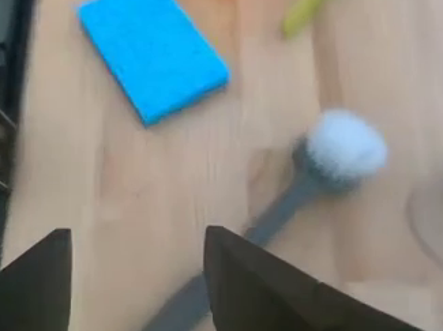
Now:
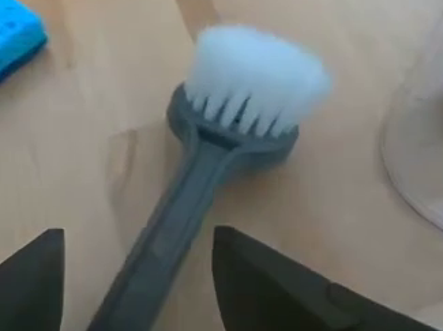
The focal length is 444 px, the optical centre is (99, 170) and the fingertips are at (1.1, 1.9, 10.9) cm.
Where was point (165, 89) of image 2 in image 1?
[296, 128]
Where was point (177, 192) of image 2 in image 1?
[287, 195]
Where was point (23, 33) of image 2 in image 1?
[218, 80]
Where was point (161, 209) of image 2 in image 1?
[278, 201]
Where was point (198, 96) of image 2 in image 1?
[313, 150]
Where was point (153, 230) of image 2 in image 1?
[271, 210]
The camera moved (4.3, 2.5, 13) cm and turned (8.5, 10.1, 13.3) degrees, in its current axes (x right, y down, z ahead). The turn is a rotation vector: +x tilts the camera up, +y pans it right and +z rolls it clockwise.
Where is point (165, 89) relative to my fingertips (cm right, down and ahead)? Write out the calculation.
Same point in image 1: (296, 128)
Lens distortion: small
With the camera's turn undone = (296, 128) rotated by (-8.5, -10.1, -13.3) degrees = (201, 162)
Disparity in y = 162 - 89 = 73 px
Pixels from centre = 162 - 170 = -8 px
Depth = (focal length * move down - pixels from centre * move ahead) / disparity = (444 * 2.5 - (-8) * 13) / 73 = (1110 - (-104)) / 73 = 1214 / 73 = 16.6 cm
Right of the camera = (x - centre x) * depth / focal length = (165 - 99) * 16.6 / 444 = 2.5 cm
Down from the camera = (y - centre y) * depth / focal length = (89 - 170) * 16.6 / 444 = -3.0 cm
From the fingertips = (right, down, depth) - fingertips = (2.5, -3.0, 16.6) - (1.1, 1.9, 10.9) = (1.4, -4.9, 5.7) cm
If I closed now, would that point be between the fingertips? no
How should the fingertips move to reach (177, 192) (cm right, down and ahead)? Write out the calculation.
Same point in image 1: (287, 195)
Lens distortion: small, but there's too little parallax to triangulate reliably
Depth: about 12.1 cm
Right of the camera = (x - centre x) * depth / focal length = (177 - 99) * 12.1 / 444 = 2.1 cm
Down from the camera = (y - centre y) * depth / focal length = (192 - 170) * 12.1 / 444 = 0.6 cm
From the fingertips = (right, down, depth) - fingertips = (2.1, 0.6, 12.1) - (1.1, 1.9, 10.9) = (1.0, -1.3, 1.2) cm
If I closed now, would that point be between the fingertips? no
